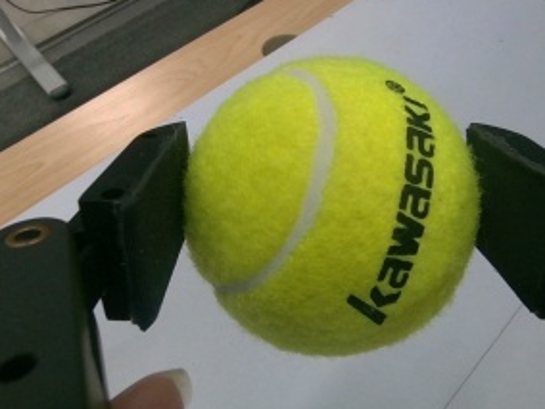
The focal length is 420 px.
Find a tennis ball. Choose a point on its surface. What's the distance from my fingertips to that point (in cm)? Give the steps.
Where the fingertips would meet: at (317, 170), depth ≈ 10.8 cm
Tennis ball: at (331, 208), depth ≈ 8.1 cm
Forward = object depth - fingertip depth = 8.1 - 10.8 = -2.7 cm
Right of the fingertips ≈ 0.1 cm
Down from the fingertips ≈ 0.9 cm
Straight-line distance = √(forward² + right² + down²) = √((-2.7)² + 0.1² + 0.9²) = 2.8 cm
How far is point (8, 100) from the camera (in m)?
1.446
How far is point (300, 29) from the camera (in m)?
0.473
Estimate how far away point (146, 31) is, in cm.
165.1
